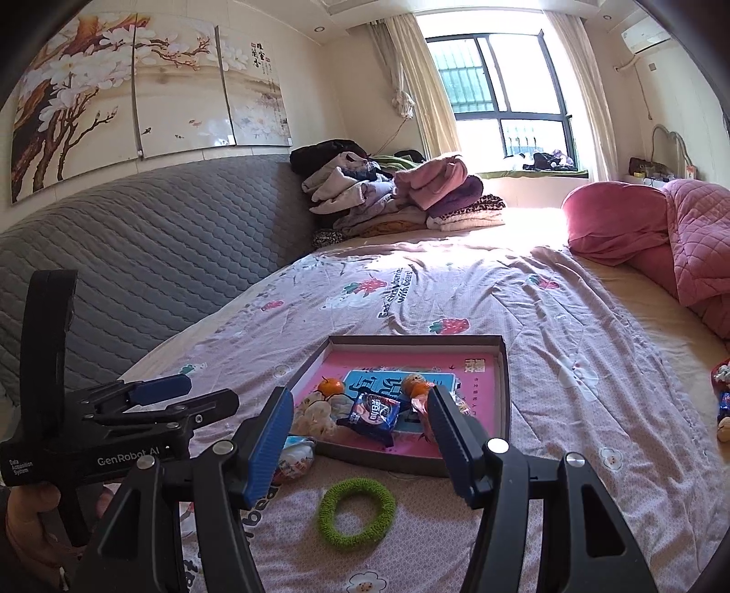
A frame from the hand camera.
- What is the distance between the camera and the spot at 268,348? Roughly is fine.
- Around 22 in.
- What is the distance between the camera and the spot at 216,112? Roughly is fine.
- Around 41 in.
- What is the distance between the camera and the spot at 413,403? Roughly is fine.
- Around 11 in.
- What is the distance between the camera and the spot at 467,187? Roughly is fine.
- Around 43 in.
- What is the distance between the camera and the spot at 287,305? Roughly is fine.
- Around 29 in.
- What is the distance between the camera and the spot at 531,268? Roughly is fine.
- Around 23 in.
